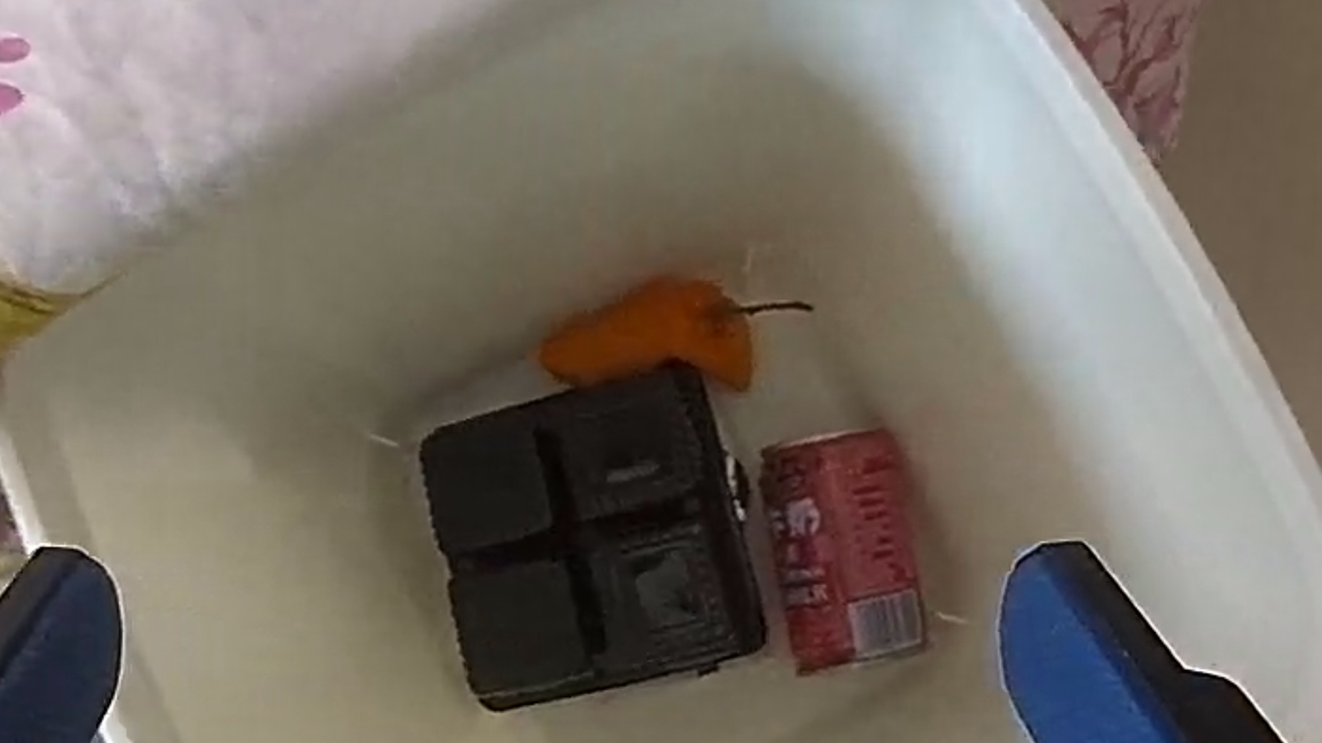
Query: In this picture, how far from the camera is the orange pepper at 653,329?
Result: 43.8 centimeters.
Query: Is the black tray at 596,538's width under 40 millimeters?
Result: No.
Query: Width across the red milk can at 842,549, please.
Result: 5.4 centimeters.
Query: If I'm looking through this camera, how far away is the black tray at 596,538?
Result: 40.6 centimeters.
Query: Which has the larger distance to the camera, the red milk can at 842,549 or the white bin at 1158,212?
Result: The red milk can.
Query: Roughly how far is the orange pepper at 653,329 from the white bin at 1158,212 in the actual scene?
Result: 25.3 centimeters.
